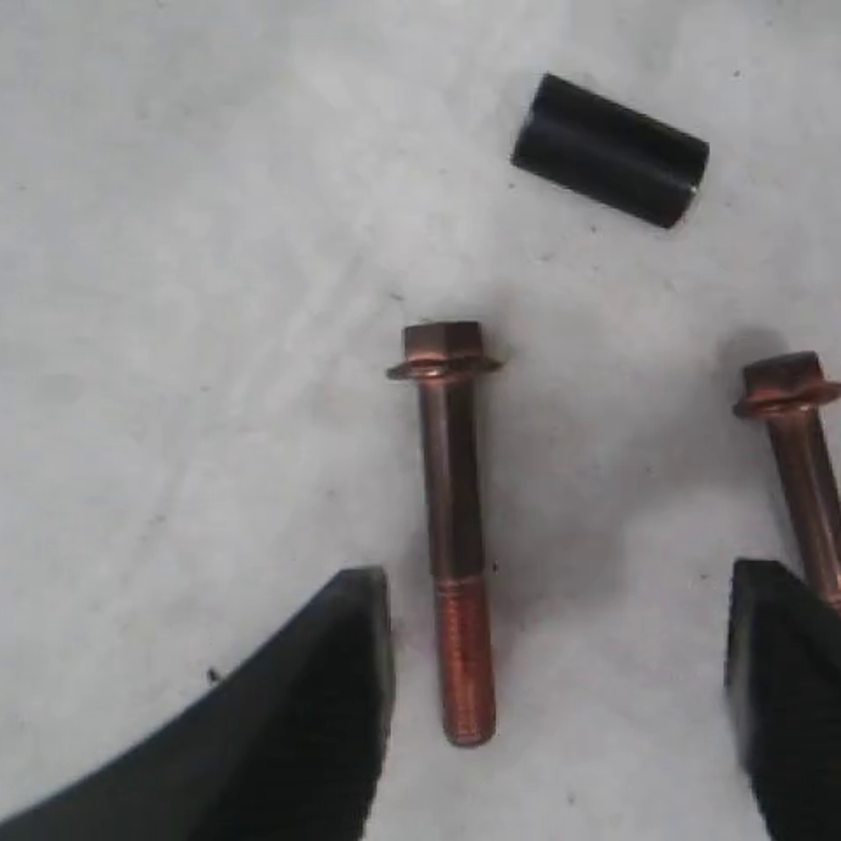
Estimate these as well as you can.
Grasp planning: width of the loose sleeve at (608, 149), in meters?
About 0.02 meters
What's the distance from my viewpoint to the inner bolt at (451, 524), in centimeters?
About 14 centimeters
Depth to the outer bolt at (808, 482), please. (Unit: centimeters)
About 16 centimeters
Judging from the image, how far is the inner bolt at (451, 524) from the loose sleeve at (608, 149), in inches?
About 3 inches
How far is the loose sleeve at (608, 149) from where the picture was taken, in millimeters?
About 154 millimeters
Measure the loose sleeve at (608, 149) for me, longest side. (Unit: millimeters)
About 33 millimeters
